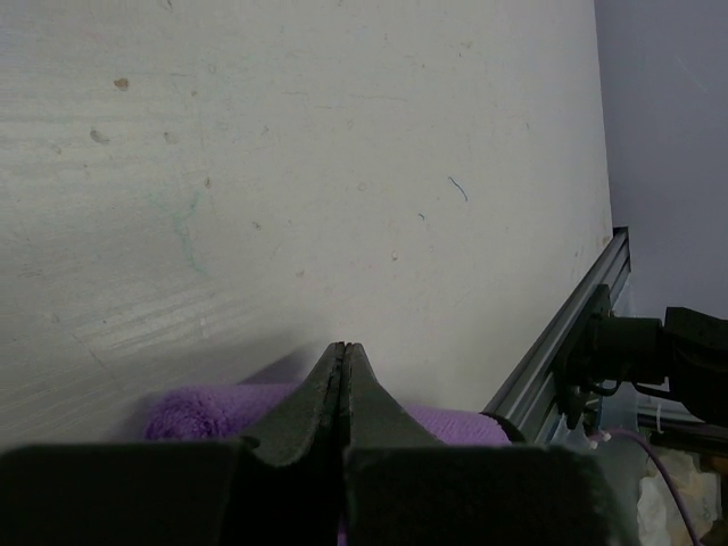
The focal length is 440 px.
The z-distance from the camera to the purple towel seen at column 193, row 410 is 11.6 centimetres.
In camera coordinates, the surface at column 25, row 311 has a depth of 9.3 centimetres.
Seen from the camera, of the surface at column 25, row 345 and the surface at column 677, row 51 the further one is the surface at column 677, row 51.
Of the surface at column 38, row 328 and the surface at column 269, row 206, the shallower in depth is the surface at column 38, row 328.
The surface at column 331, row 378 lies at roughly 10.9 centimetres from the camera.
